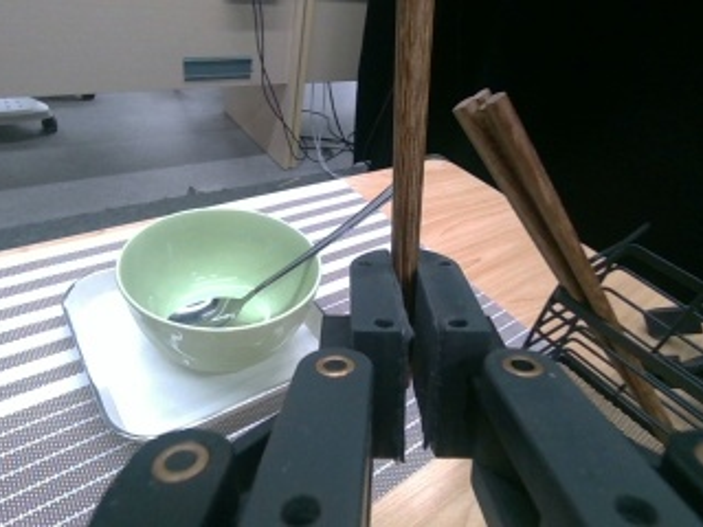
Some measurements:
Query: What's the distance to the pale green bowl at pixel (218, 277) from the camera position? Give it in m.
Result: roughly 0.347 meters
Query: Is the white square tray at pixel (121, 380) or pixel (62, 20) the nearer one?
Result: the white square tray at pixel (121, 380)
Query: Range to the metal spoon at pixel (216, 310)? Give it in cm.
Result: roughly 31.4 centimeters
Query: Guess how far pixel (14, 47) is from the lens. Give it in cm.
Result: roughly 110.6 centimeters
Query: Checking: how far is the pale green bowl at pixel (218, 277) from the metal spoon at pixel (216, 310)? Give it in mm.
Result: roughly 39 millimeters
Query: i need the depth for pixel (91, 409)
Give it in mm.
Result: roughly 276 millimeters
